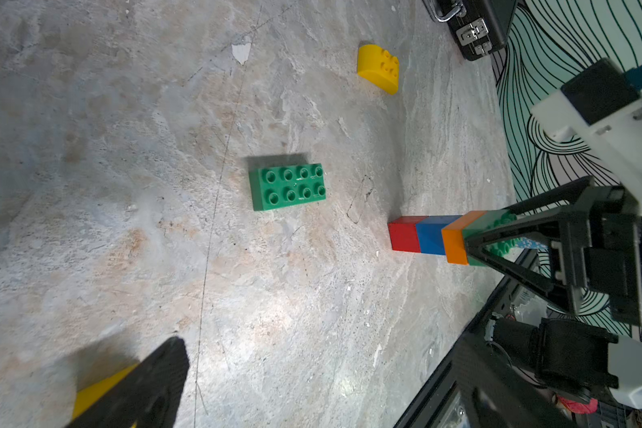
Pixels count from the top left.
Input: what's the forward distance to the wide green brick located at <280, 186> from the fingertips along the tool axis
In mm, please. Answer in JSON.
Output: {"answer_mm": 141}
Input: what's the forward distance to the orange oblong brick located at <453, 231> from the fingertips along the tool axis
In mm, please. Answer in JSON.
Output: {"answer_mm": 154}
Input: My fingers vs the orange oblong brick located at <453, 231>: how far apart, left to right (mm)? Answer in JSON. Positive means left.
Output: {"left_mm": -127}
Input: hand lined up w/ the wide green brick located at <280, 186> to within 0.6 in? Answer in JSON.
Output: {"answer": false}
